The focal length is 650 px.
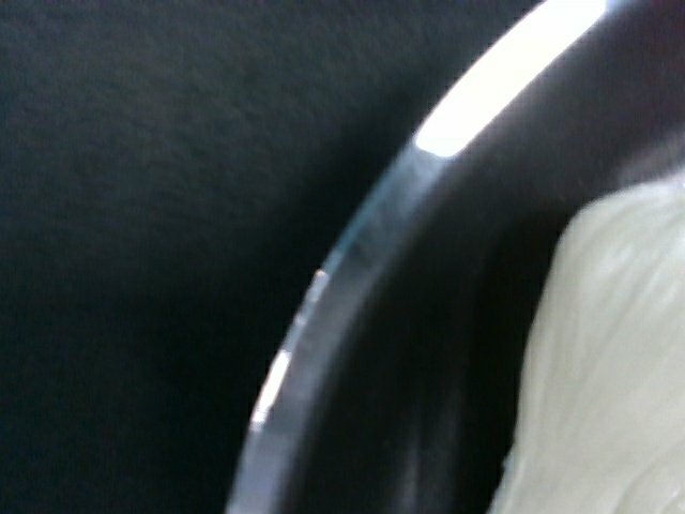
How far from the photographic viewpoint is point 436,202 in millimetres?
85

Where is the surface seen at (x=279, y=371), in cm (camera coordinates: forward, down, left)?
(8.6, 1.5, 0.8)

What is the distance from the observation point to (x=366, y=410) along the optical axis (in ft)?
0.341

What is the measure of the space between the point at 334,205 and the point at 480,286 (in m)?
0.030

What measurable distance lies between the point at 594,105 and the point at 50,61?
0.308ft

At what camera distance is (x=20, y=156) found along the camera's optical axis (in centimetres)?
12.0

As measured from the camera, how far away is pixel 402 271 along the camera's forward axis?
0.292ft

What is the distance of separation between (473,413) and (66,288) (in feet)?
0.255

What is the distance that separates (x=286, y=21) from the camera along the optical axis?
0.119 meters

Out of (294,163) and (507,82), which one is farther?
(294,163)

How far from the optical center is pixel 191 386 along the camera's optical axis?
0.121m

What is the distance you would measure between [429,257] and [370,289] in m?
0.013

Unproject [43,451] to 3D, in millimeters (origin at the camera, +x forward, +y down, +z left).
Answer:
(120, 35, 55)

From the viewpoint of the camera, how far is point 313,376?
85 millimetres

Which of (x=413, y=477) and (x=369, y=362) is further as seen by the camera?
(x=413, y=477)

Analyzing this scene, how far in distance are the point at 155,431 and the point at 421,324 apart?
5.3cm

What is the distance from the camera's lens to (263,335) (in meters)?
0.120

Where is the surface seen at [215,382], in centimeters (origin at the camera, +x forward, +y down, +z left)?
(12.0, 2.3, 2.4)

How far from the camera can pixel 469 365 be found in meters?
0.118

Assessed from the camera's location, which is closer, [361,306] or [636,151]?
[361,306]
